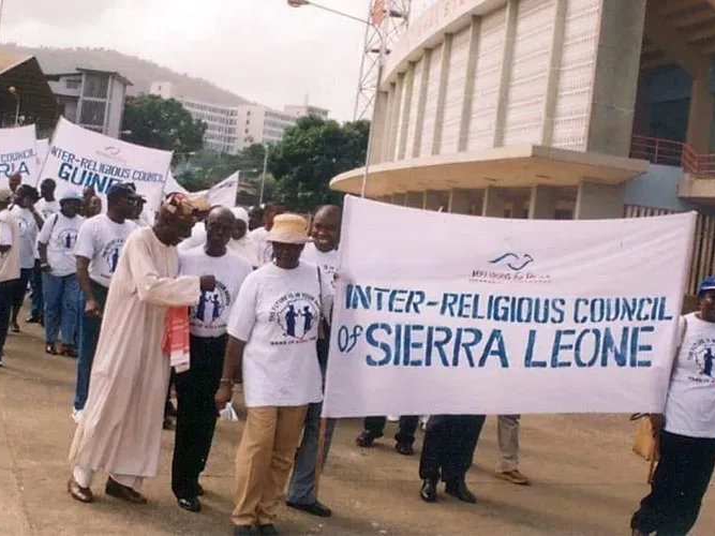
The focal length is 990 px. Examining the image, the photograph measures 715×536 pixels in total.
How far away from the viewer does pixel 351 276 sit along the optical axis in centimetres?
543

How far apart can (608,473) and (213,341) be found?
355 centimetres

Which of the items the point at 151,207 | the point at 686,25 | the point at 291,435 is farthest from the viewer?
the point at 686,25

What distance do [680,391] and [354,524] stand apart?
1936mm

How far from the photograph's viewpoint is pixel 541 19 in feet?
82.1

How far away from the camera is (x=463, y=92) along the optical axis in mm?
30152

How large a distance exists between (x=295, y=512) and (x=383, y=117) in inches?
1628

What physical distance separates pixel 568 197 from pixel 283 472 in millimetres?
22745

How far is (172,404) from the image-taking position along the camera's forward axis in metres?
7.97

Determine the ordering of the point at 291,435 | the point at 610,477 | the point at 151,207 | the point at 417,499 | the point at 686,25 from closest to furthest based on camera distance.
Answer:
the point at 291,435 → the point at 417,499 → the point at 610,477 → the point at 151,207 → the point at 686,25

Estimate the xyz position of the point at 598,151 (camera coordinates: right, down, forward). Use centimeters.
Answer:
(539, -260, 2209)

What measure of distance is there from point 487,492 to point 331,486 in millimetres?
1052

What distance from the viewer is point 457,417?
6146 millimetres

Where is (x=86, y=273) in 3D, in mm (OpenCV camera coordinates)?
(-1788, 39, 6490)

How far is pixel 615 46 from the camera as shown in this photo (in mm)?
22001

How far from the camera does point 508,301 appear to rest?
5.82 meters

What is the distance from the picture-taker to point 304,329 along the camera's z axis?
5.11m

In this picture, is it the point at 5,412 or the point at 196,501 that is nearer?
the point at 196,501

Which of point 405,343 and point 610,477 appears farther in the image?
point 610,477

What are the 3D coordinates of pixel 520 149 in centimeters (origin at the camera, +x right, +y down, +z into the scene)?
(355, -258, 2151)

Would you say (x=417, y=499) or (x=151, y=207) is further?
(x=151, y=207)

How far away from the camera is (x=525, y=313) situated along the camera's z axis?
585 centimetres

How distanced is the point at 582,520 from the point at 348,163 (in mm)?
47451
